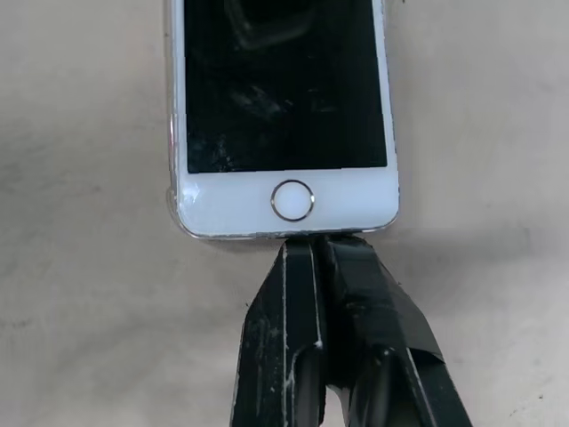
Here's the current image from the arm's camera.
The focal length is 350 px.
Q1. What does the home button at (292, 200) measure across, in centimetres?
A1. I'd put it at 1 cm.

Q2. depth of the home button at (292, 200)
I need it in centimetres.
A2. 9 cm from the camera.

